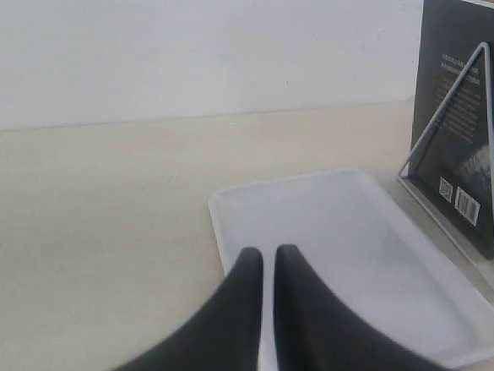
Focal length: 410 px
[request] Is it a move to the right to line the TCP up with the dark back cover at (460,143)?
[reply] yes
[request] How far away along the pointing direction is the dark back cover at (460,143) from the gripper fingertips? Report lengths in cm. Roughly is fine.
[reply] 27
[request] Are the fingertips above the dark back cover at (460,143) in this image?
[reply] no
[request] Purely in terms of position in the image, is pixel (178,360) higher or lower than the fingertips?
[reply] lower
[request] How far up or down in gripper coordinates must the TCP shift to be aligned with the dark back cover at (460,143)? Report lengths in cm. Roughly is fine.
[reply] down: 3
